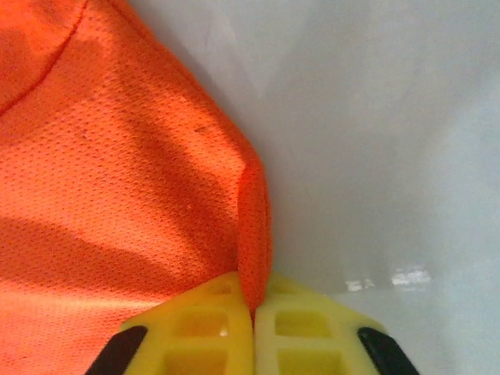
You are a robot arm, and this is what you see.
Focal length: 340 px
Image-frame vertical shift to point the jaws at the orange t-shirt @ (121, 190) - Up.
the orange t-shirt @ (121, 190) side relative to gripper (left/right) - Left.
